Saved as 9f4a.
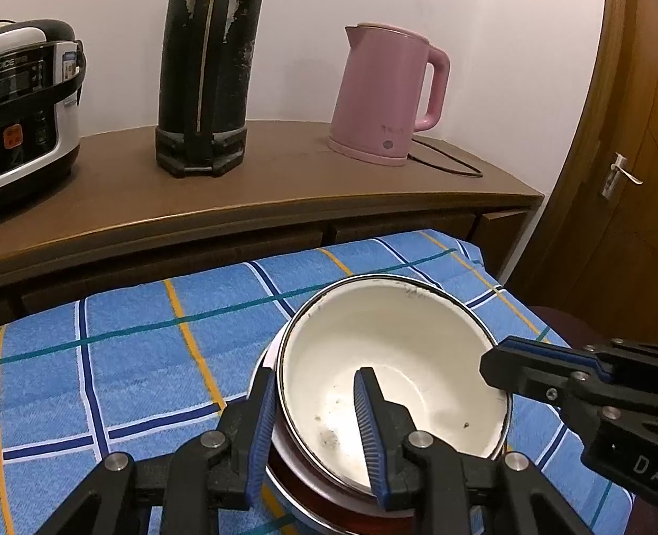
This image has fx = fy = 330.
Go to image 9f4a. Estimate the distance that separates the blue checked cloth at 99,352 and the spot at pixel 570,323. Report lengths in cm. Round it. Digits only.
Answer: 81
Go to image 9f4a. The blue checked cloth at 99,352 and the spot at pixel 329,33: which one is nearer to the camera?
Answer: blue checked cloth at 99,352
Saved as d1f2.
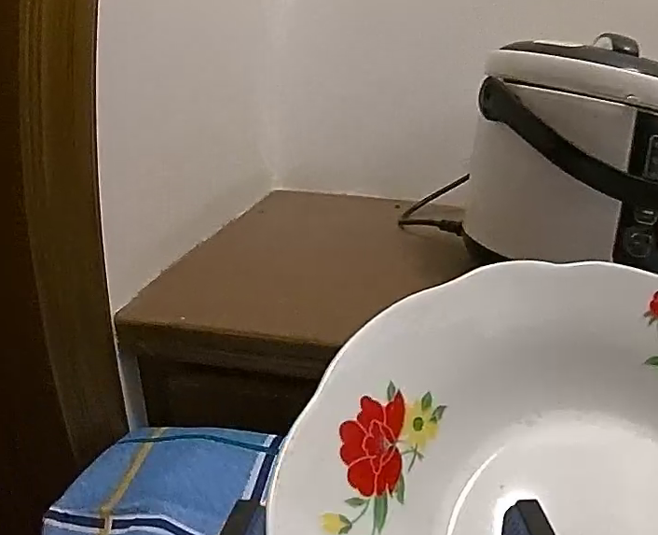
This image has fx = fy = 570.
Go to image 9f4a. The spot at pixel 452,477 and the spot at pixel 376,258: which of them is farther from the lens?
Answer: spot at pixel 376,258
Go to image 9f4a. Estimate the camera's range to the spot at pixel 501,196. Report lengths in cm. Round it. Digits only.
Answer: 58
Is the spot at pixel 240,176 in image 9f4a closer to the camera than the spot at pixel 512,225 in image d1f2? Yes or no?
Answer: yes
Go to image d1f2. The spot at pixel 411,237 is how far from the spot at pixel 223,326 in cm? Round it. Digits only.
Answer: 26
